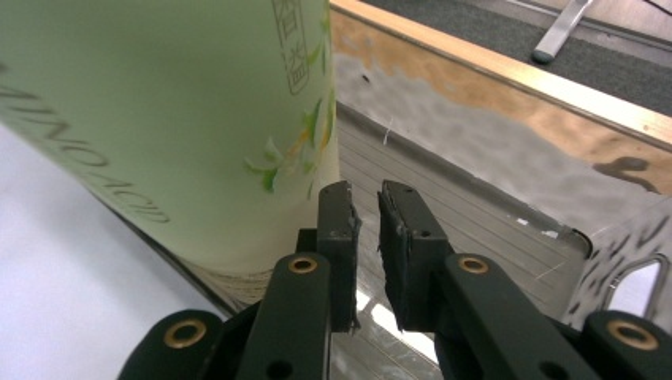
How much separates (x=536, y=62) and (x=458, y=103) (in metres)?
1.220

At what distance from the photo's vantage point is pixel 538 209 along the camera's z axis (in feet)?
0.670

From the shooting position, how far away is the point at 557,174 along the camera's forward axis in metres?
0.178

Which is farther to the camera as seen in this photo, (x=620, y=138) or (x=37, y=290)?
(x=37, y=290)

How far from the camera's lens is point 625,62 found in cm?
113.4

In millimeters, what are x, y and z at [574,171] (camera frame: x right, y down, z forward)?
(120, -9, 171)

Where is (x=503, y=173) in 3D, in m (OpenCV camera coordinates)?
(0.099, -0.010, 0.202)

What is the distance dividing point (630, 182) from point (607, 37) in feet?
4.679

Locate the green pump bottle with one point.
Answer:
[175, 119]

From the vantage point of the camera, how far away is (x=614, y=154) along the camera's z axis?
15.2cm

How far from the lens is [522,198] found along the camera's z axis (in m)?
0.207

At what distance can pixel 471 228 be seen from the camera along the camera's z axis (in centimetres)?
20.2

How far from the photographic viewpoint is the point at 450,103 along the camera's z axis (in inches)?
7.44

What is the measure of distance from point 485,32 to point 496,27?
51 millimetres

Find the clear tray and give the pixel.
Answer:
(476,214)

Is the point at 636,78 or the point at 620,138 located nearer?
the point at 620,138

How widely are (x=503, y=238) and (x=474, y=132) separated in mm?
63

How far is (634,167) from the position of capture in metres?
0.151

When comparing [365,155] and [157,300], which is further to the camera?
[365,155]
